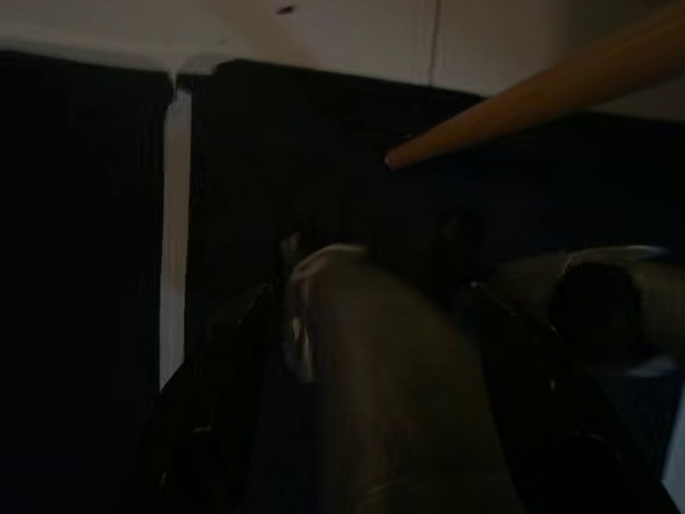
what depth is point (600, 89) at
around 9.3 inches
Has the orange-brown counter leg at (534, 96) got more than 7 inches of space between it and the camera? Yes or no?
yes
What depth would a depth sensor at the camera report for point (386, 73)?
around 24.1 inches
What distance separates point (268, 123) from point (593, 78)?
around 17.5 inches
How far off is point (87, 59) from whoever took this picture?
around 21.5 inches
